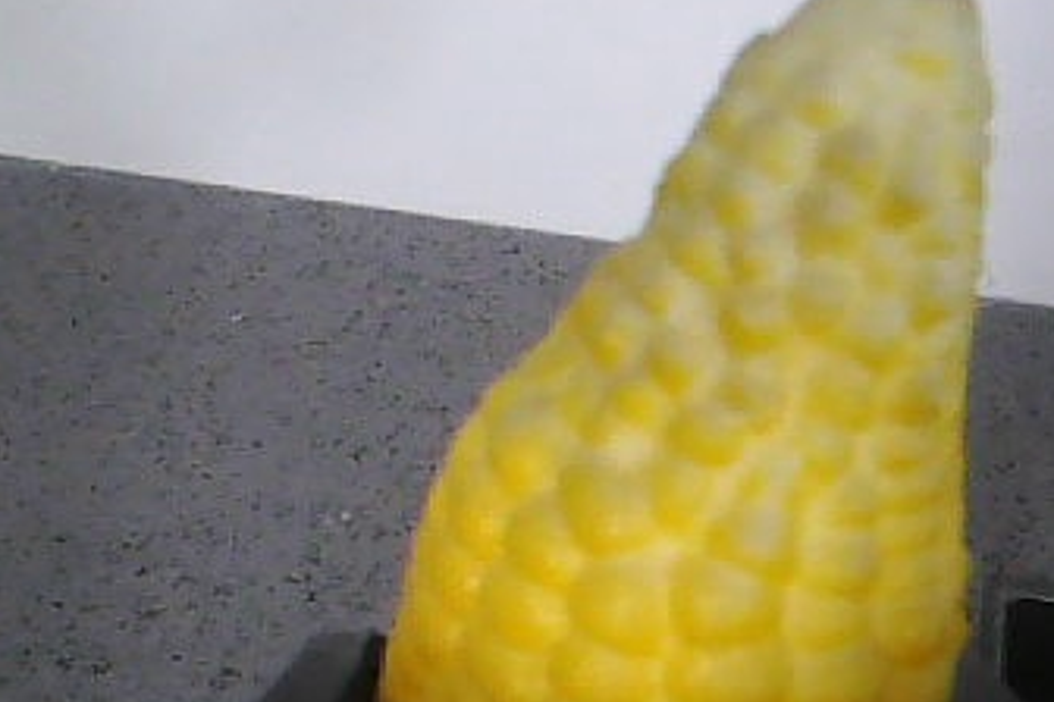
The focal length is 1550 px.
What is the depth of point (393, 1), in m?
0.470
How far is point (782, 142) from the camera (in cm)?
9.2
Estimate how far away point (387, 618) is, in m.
0.455
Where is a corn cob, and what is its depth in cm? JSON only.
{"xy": [676, 647], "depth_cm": 8.9}
